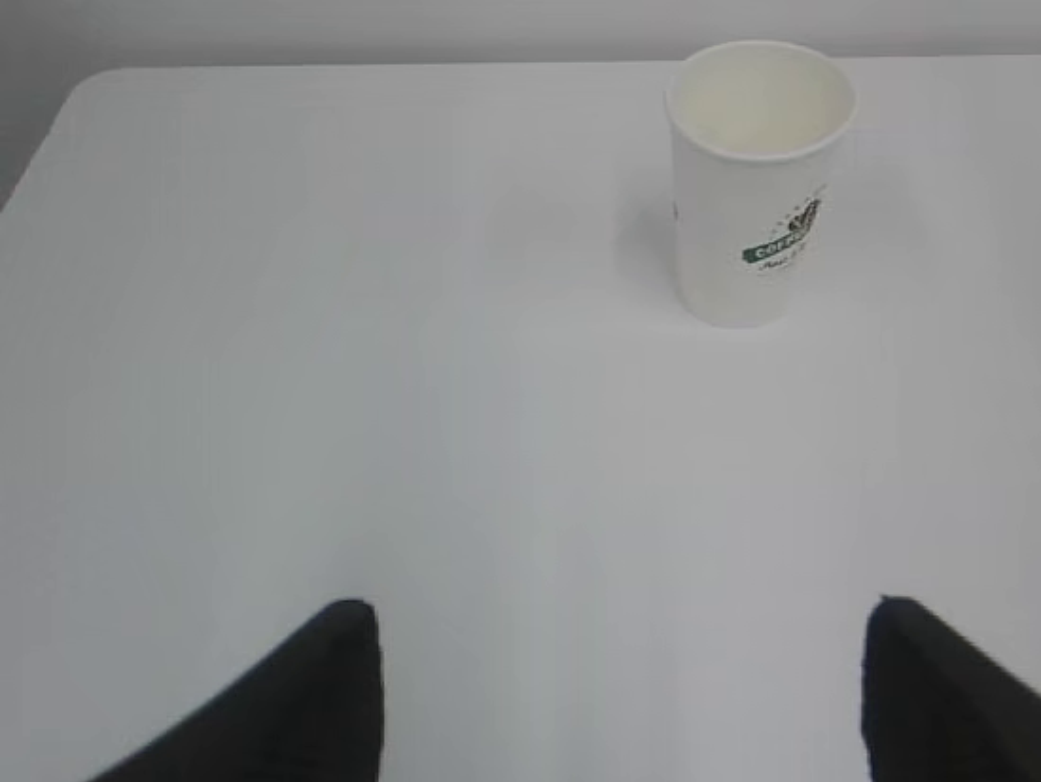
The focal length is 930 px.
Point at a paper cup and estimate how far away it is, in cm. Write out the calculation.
Position in the image: (759, 108)
Opposite edges: (689, 307), (781, 42)
Size in the image = √((781 - 689)² + (307 - 42)²) = 281 px
True size ≈ 13.0 cm
Depth = focal length × true size / size in the image = 930 × 13.0 / 281 = 43.0 cm
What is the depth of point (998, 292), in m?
0.489
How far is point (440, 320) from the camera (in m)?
0.482
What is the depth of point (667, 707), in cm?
35.4
